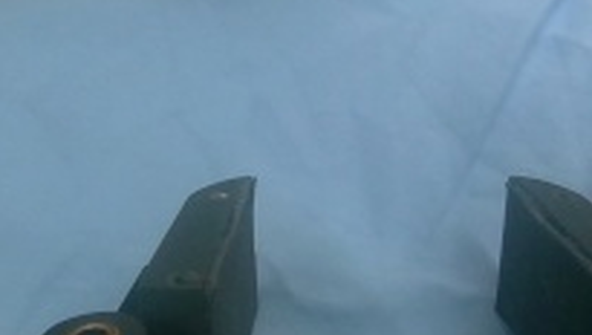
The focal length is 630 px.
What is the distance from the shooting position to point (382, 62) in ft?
0.542

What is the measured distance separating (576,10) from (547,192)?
91 mm

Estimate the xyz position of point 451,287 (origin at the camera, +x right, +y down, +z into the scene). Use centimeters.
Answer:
(2.8, 2.2, 11.1)

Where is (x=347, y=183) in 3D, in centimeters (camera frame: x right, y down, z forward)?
(1.2, 0.4, 13.8)

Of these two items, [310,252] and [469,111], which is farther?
[469,111]

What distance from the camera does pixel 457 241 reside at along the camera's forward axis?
0.119m

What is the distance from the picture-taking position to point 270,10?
0.187m

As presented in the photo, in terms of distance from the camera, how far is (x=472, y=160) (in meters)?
0.135

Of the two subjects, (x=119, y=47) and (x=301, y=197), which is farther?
(x=119, y=47)

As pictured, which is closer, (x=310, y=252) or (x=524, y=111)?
(x=310, y=252)

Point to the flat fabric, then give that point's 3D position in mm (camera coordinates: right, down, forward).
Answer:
[296, 102], at (0, -17, 165)

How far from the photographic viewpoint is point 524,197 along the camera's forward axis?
90mm

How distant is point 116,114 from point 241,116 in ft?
0.124

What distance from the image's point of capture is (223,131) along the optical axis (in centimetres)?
16.5

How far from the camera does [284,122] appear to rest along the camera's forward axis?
16.2 cm

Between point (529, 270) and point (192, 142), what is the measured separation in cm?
10.1

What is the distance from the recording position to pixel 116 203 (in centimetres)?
15.2

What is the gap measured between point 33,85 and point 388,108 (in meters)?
0.107
